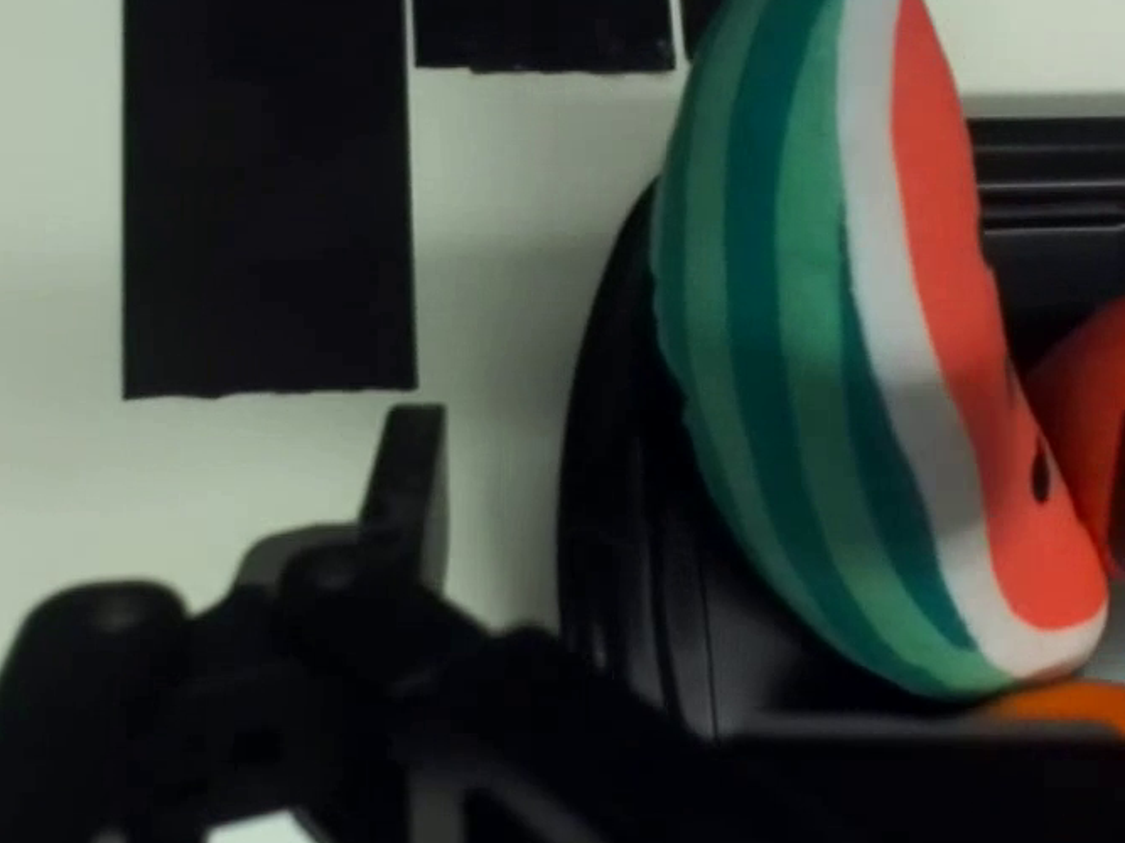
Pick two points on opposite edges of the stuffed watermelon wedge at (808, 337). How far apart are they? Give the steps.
Physical span ≈ 4.5 cm
Edges: (674, 379), (994, 281)
Span in pixels = sqrt((994 - 674)^2 + (379 - 281)^2) = 335 px
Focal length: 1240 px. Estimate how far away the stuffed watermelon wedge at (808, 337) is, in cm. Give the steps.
Distance from the camera = focal length * physical span / span in pixels = 1240 * 4.5 / 335 = 16.7 cm
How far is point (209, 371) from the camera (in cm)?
21.5
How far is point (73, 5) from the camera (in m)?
0.218
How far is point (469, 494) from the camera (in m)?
0.222
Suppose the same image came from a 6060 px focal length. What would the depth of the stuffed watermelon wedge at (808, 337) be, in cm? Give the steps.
Distance from the camera = focal length * physical span / span in pixels = 6060 * 4.5 / 335 = 81.4 cm
